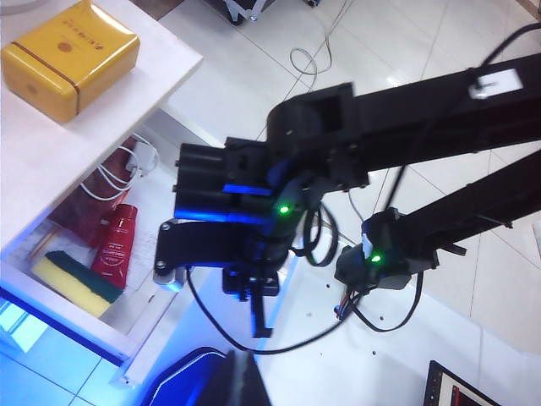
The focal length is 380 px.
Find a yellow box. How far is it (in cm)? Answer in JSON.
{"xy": [69, 57], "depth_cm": 42.7}
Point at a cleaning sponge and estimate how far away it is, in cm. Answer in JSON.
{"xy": [79, 276], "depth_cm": 49.1}
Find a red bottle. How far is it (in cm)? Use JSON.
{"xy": [117, 245], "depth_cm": 56.5}
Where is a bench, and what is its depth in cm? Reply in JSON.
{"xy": [51, 144], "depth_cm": 44.0}
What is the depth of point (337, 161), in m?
0.243
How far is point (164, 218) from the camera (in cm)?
63.9
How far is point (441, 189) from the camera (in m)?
1.964
